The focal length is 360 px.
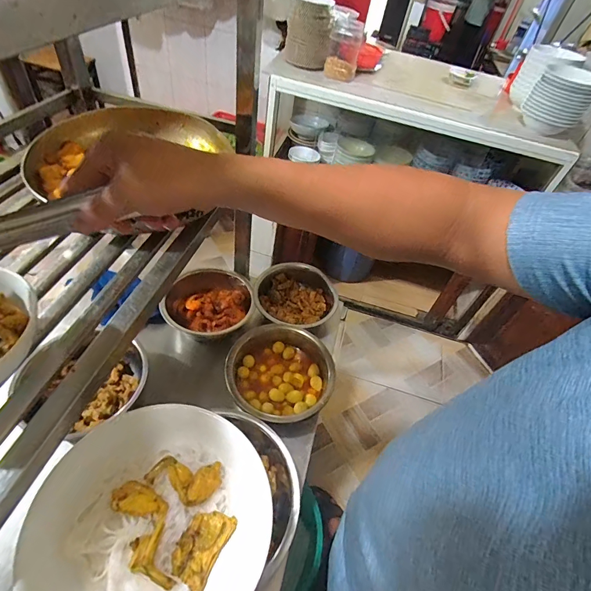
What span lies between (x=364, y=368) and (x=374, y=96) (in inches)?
42.48

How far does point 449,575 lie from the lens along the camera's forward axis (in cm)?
23.6

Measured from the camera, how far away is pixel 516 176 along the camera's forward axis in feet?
5.117

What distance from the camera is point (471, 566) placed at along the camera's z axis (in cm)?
22.0

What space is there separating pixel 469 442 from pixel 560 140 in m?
1.457

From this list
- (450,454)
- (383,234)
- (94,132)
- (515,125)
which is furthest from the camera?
(515,125)

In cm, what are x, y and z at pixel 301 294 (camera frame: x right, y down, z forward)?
(1.3, -0.3, 82.5)

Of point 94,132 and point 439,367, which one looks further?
point 439,367

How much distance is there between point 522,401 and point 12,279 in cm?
45.3

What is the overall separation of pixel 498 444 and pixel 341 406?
4.064ft

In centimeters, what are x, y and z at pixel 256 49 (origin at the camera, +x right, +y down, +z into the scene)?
(-6.0, -37.6, 54.9)

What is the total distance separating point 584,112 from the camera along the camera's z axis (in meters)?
1.285

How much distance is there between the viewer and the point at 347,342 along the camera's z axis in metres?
1.639

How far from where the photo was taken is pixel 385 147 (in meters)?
1.508

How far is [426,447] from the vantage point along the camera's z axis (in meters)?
0.343

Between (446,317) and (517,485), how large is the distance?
163.0 cm

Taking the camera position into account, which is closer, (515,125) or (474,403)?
(474,403)

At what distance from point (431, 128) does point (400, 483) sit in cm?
130.4

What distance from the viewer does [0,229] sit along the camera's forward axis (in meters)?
0.288

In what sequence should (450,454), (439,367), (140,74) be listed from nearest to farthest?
1. (450,454)
2. (439,367)
3. (140,74)

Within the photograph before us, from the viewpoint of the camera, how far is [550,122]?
127.7cm

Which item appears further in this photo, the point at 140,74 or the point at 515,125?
the point at 140,74

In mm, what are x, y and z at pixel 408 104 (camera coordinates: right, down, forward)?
(413, -697, 1310)
